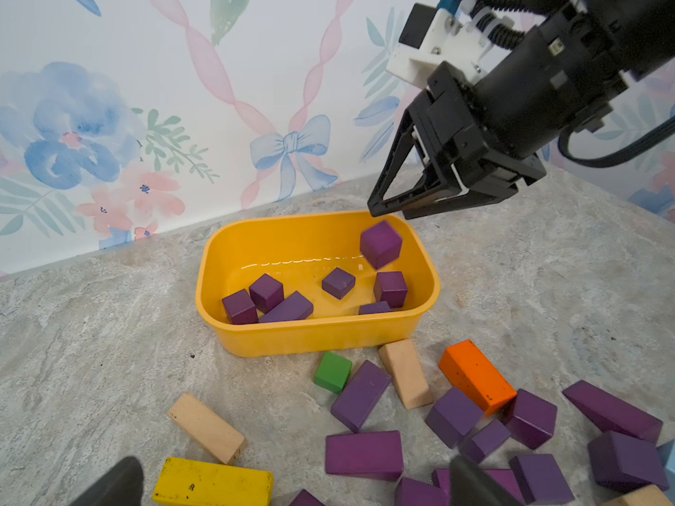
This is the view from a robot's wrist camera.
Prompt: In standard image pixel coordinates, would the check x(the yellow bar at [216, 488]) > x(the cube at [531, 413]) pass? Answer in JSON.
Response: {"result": "no"}

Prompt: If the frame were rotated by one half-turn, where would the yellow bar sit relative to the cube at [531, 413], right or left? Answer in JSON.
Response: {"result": "right"}

